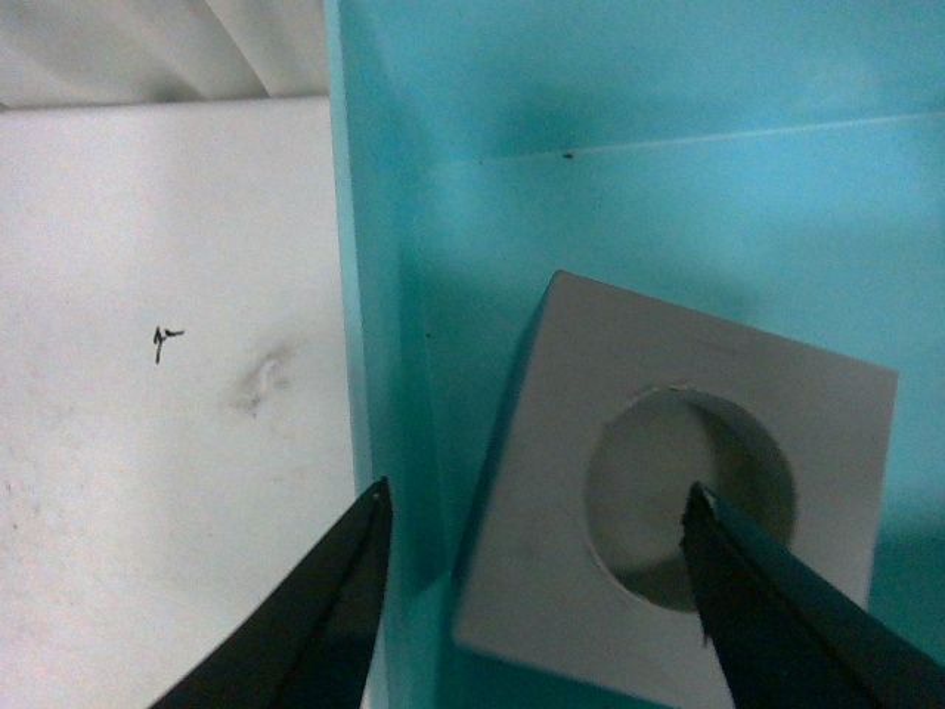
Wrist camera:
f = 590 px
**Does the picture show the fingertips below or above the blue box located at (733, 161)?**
below

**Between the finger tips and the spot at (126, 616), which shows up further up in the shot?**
the finger tips

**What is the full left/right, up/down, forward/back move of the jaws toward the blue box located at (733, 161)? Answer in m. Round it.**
0.10 to the right, then 0.02 up, then 0.18 forward

